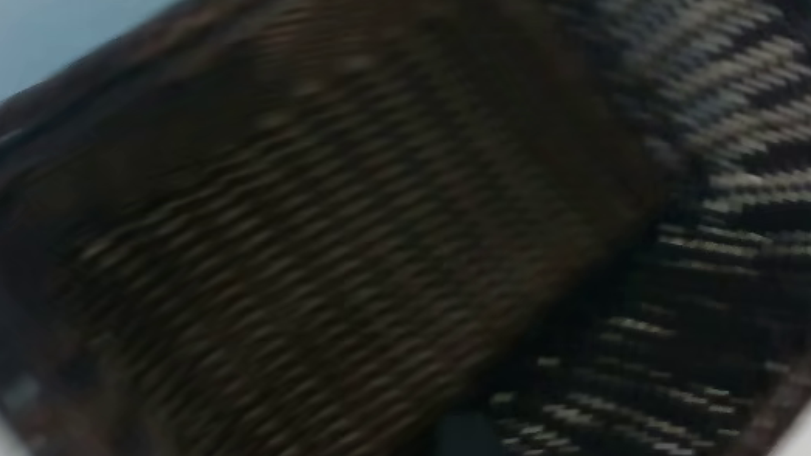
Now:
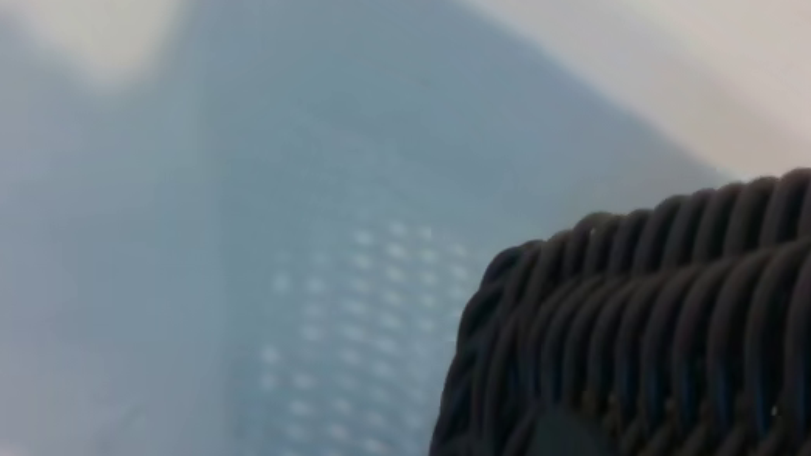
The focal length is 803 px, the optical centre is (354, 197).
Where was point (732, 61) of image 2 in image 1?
out of view
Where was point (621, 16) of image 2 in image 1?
out of view
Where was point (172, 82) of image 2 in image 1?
out of view
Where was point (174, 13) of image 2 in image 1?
out of view
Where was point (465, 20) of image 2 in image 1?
out of view
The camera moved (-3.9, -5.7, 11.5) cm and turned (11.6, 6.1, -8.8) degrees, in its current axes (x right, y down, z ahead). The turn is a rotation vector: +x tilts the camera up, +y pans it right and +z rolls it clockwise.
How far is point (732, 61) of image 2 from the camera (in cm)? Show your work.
In image 1: out of view, so can't triangulate
Estimated depth ≈ 27.1 cm
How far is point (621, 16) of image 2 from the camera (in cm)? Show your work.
In image 1: out of view, so can't triangulate
Estimated depth ≈ 25.1 cm
